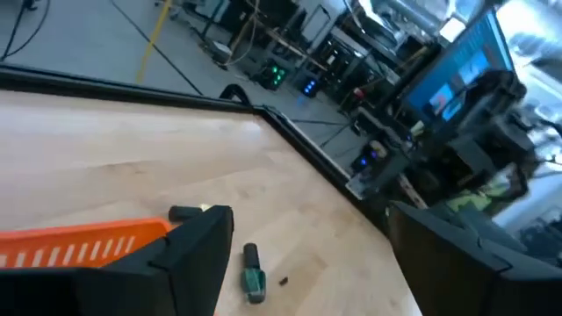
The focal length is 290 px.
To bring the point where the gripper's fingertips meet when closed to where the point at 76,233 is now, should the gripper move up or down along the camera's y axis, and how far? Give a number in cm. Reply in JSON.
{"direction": "down", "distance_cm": 2.2}

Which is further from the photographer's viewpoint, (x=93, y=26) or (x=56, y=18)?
(x=93, y=26)

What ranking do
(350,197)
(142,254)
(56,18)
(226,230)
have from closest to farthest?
(142,254)
(226,230)
(350,197)
(56,18)

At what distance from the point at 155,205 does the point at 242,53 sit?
4.742m

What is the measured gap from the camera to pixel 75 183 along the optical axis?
24.8cm

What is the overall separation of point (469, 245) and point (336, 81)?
500.0cm

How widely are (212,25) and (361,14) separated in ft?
7.761

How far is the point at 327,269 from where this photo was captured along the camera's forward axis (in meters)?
0.389

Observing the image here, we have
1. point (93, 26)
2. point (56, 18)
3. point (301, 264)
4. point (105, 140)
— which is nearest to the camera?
point (105, 140)

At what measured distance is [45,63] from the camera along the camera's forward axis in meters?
1.676

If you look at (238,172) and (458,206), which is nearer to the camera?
(238,172)

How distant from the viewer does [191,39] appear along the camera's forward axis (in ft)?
14.374

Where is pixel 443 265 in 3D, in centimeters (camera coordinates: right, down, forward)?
(4.2, 2.8, 7.4)

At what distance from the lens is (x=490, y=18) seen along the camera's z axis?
98.6cm

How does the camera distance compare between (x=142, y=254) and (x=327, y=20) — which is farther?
(x=327, y=20)

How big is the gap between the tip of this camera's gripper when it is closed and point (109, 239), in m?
0.140

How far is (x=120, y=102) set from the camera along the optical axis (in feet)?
1.267

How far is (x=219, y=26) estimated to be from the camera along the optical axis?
4529mm

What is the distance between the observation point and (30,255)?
147 millimetres

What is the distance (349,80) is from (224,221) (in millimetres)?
5025

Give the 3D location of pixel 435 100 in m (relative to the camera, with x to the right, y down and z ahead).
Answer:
(0.617, -0.246, 1.149)

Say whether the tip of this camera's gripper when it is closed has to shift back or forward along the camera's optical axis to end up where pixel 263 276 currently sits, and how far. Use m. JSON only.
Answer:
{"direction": "forward", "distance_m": 0.173}

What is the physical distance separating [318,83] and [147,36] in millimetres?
2698

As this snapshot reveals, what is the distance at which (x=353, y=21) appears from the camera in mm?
4463

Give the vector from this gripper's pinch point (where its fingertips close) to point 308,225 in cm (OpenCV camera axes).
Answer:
(3.0, 8.4, 34.6)

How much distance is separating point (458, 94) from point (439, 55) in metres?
0.208

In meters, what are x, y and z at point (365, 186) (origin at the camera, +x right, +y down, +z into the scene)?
(0.202, 0.063, 0.697)
